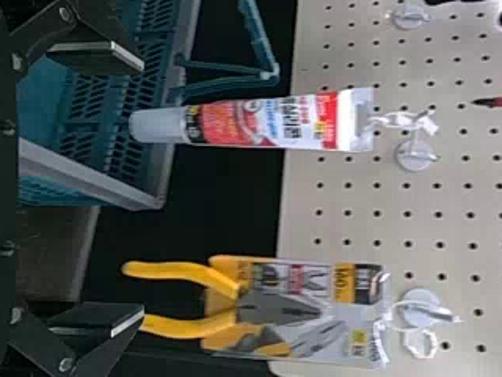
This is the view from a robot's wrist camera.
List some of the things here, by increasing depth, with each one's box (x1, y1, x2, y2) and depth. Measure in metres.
1. yellow handled pliers: [122, 262, 322, 339], 0.253 m
2. blue plastic crate: [19, 0, 184, 206], 0.381 m
3. white pegboard hook: [387, 3, 431, 30], 0.405 m

